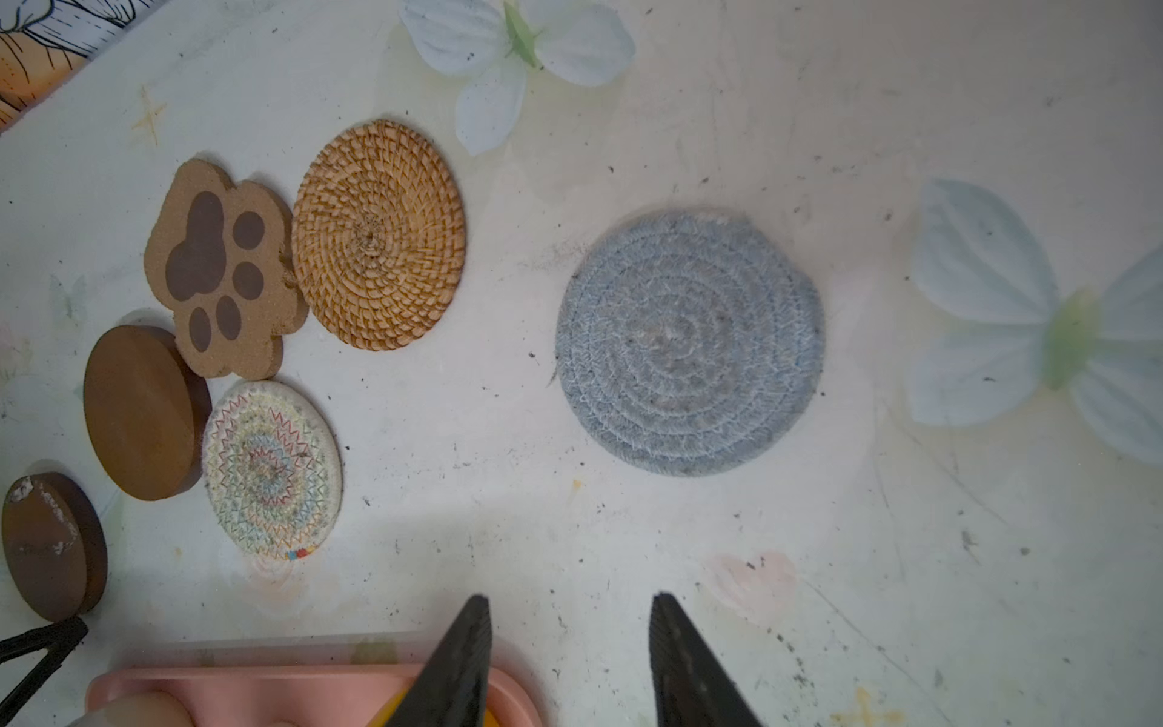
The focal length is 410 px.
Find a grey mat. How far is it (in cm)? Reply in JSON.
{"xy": [689, 344], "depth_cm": 17.1}
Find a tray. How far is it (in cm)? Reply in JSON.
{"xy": [252, 692], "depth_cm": 27.1}
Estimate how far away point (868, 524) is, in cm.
16.3
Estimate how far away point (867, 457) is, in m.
0.16
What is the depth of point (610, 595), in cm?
19.7
